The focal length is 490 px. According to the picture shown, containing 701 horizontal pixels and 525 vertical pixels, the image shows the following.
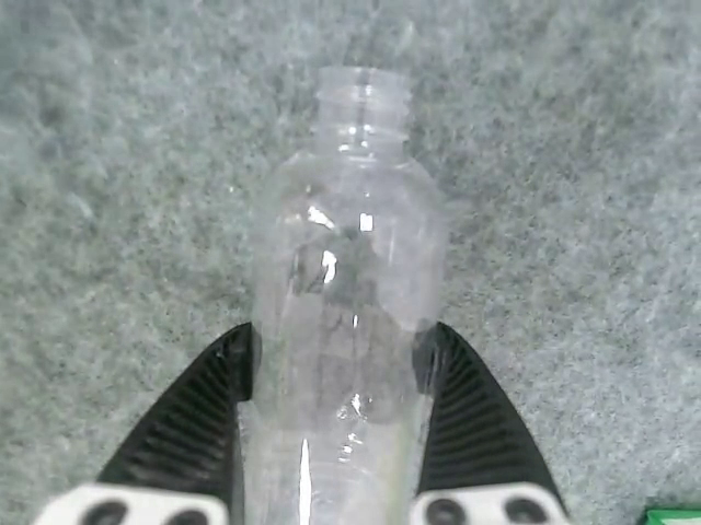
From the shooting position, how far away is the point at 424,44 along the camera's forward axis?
4.82 inches

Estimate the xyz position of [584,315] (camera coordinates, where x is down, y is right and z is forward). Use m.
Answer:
(0.016, 0.069, 0.153)

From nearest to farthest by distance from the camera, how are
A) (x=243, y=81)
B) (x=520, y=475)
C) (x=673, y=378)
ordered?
(x=520, y=475) < (x=243, y=81) < (x=673, y=378)

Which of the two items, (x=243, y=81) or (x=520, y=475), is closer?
(x=520, y=475)

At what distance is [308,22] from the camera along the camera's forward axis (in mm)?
116

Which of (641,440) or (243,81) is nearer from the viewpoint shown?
(243,81)

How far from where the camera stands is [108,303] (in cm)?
13.2

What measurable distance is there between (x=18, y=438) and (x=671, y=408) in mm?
205

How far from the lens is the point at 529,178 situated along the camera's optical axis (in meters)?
0.14

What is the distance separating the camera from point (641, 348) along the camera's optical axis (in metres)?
0.16

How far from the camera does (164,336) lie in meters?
0.14

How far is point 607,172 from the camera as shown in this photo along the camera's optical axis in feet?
0.46

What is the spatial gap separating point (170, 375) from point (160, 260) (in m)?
0.03

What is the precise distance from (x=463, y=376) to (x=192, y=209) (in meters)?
0.08

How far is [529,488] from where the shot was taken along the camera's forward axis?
0.08 meters

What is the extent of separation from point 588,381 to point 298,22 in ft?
0.45

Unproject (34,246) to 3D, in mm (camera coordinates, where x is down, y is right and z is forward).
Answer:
(-4, -82, 124)
